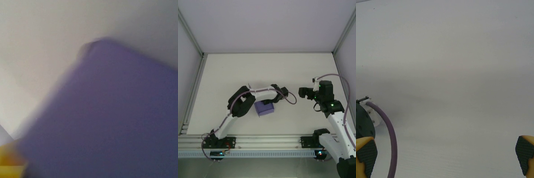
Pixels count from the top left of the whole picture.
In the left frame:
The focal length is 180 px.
the paper box located at [123, 120] lateral offset from jaws:
right by 1.8cm
Cam view up-or-down from the gripper axis for the paper box located at [123, 120]:
up
